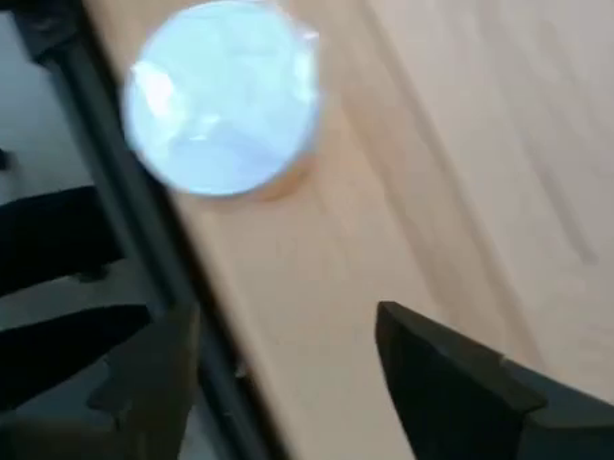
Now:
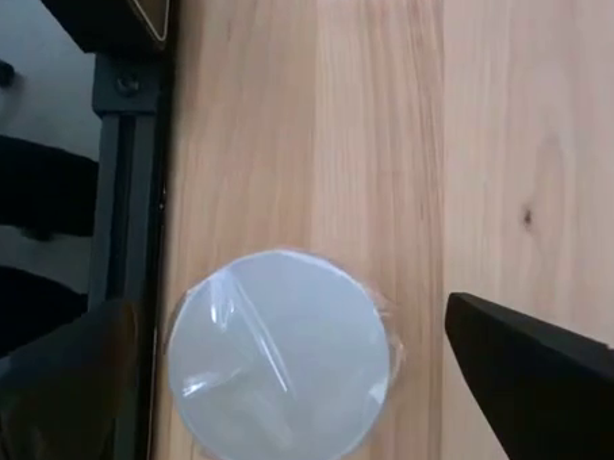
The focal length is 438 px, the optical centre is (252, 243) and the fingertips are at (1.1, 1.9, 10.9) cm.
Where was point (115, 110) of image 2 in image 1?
[47, 49]
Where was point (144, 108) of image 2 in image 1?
[68, 34]
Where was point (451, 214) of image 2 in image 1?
out of view
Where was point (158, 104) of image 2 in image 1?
[78, 23]
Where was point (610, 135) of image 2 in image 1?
out of view
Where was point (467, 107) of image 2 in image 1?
out of view
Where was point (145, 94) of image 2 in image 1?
[62, 22]
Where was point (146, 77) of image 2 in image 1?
[54, 6]
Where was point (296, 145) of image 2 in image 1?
out of view
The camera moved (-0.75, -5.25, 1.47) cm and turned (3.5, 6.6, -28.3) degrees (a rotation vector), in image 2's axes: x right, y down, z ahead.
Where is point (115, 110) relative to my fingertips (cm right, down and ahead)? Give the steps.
Match in image 1: (47, 49)
Lens distortion: small
With the camera's turn undone = (47, 49) rotated by (-3.5, -6.6, 28.3) degrees = (107, -16)
Disparity in y = -16 - 110 = -126 px
Pixels from centre = -16 - 243 = -259 px
Depth = (focal length · move down - pixels from centre · move ahead) / disparity = (438 · (-5.25) - (-259) · 1.47) / (-126) = (-2299.5 - (-380.73)) / (-126) = -1918.77 / (-126) = 15.2 cm
Right of the camera = (x - centre x) · depth / focal length = (115 - 252) · 15.2 / 438 = -4.8 cm
Down from the camera = (y - centre y) · depth / focal length = (110 - 243) · 15.2 / 438 = -4.6 cm
From the fingertips = (right, down, depth) - fingertips = (-4.8, -4.6, 15.2) - (1.1, 1.9, 10.9) = (-5.9, -6.5, 4.3) cm
Between the fingers? no
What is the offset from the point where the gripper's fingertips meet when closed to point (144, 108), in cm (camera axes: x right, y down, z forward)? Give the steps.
Match in image 1: (68, 34)
Lens distortion: small
With the camera's turn undone = (68, 34) rotated by (-3.5, -6.6, 28.3) degrees = (134, -17)
Disparity in y = -17 - 108 = -125 px
Pixels from centre = -17 - 243 = -260 px
Depth = (focal length · move down - pixels from centre · move ahead) / disparity = (438 · (-5.25) - (-260) · 1.47) / (-125) = (-2299.5 - (-382.2)) / (-125) = -1917.3 / (-125) = 15.3 cm
Right of the camera = (x - centre x) · depth / focal length = (144 - 252) · 15.3 / 438 = -3.8 cm
Down from the camera = (y - centre y) · depth / focal length = (108 - 243) · 15.3 / 438 = -4.7 cm
From the fingertips = (right, down, depth) - fingertips = (-3.8, -4.7, 15.3) - (1.1, 1.9, 10.9) = (-4.9, -6.6, 4.4) cm
Between the fingers? no
